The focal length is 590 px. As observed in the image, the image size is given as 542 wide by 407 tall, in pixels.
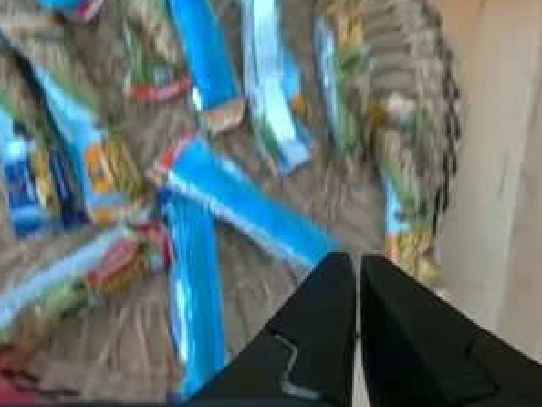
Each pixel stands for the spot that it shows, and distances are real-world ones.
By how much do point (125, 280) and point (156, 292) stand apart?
20mm

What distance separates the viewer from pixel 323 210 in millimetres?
369

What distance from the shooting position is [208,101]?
0.35 m

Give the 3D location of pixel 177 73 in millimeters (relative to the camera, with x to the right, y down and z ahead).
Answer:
(-54, -76, 346)

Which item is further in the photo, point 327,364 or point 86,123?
point 86,123

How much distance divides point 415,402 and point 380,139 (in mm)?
305

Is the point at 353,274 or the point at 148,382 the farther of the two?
the point at 148,382

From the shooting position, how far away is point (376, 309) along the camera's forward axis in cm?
8.6

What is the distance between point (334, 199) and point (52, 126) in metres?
0.17

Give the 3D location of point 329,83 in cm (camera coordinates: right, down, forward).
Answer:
(3.7, -7.6, 36.9)

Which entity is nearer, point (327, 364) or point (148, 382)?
point (327, 364)

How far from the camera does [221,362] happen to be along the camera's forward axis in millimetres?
351

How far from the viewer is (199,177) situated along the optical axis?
34.7cm

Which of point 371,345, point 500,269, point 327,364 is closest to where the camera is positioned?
point 327,364

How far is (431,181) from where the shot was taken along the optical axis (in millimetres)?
375

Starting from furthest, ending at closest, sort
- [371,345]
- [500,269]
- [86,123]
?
[500,269]
[86,123]
[371,345]

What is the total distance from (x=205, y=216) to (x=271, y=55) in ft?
0.34

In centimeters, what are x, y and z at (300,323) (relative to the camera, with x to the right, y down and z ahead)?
(0.4, 1.5, 7.7)

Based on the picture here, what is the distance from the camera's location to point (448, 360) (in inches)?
2.61

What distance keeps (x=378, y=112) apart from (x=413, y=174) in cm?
4.9

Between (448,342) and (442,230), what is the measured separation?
12.65 inches

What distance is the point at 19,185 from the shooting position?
0.34 metres

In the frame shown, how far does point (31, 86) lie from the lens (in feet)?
1.12
